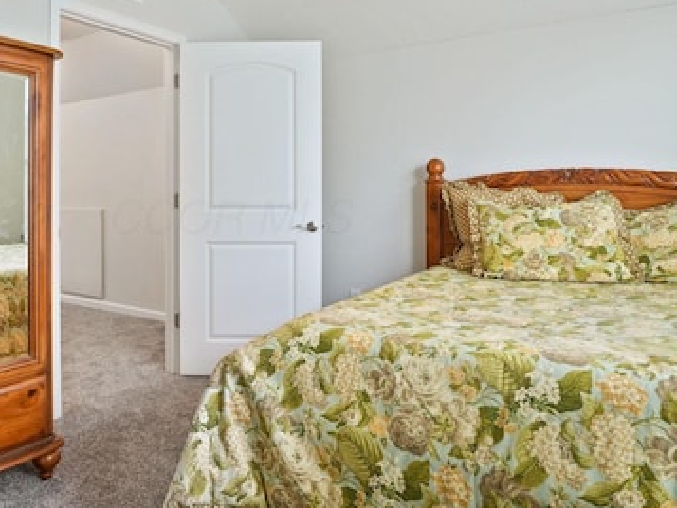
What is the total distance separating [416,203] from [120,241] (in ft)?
8.73

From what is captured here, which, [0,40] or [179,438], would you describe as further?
[179,438]

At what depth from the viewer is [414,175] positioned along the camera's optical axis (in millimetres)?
3733

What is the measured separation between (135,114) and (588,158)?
11.1ft

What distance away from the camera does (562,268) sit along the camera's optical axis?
2868mm

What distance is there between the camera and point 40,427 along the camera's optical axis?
2.04 metres

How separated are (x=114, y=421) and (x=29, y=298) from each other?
906mm

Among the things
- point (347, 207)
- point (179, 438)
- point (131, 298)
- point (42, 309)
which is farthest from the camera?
point (131, 298)

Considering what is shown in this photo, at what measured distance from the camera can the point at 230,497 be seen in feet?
5.41

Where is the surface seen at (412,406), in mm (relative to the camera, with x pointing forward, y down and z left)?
(1527, 374, -170)

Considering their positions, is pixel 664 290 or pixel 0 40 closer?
pixel 0 40

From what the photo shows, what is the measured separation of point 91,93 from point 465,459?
15.3 feet

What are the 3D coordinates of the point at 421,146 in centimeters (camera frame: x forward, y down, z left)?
(370, -67, -49)

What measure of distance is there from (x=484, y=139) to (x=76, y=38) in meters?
3.44

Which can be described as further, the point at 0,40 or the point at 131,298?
the point at 131,298

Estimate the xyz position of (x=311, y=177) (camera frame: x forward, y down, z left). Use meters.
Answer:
(3.42, -0.46, 0.17)

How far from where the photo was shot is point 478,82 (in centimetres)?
353

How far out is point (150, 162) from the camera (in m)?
4.63

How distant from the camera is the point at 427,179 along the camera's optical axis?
143 inches

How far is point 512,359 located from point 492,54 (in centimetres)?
249

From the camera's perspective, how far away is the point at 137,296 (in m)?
4.81

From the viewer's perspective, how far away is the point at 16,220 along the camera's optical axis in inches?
76.5

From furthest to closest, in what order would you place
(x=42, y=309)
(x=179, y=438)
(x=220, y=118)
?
1. (x=220, y=118)
2. (x=179, y=438)
3. (x=42, y=309)
